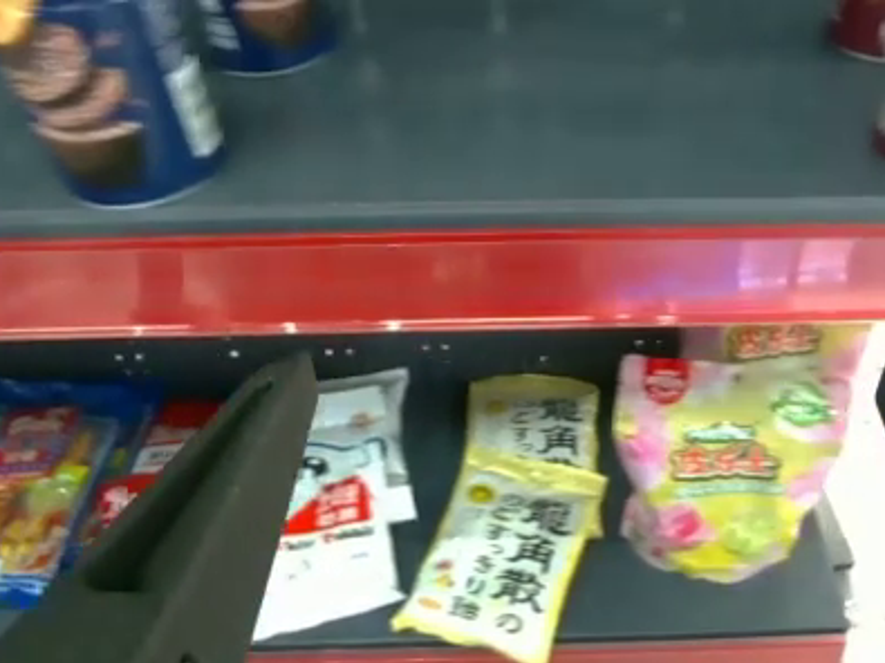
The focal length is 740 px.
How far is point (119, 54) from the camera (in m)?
0.260
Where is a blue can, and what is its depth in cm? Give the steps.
Position in the image: (267, 34)
Edges: (207, 38), (337, 38)
Size in the image = 337 − 207 = 130 px
Real size ≈ 6.3 cm
Distance = focal length × real size ÷ size in the image = 740 × 6.3 ÷ 130 = 35.9 cm
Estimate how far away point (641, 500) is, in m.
0.602
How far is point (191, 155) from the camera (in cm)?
29.8
